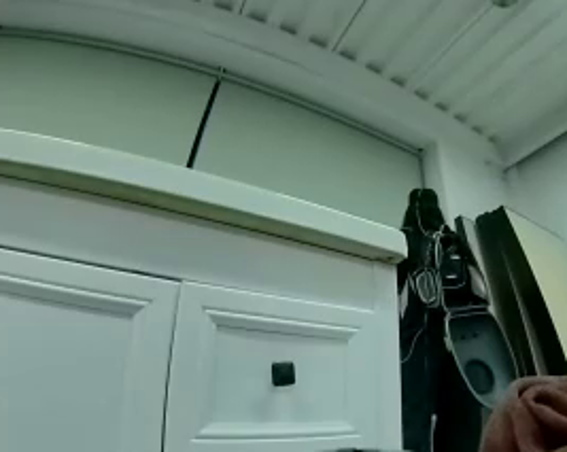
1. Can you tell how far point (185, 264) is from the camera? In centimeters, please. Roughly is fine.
Looks like 43 cm.
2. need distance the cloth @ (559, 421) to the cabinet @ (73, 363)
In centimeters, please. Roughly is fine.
It's about 44 cm.
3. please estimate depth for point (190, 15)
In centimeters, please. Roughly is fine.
About 216 cm.
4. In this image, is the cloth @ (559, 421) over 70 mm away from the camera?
yes
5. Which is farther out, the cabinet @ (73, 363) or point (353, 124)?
I think point (353, 124).
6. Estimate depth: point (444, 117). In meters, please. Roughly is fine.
2.65 m from the camera.
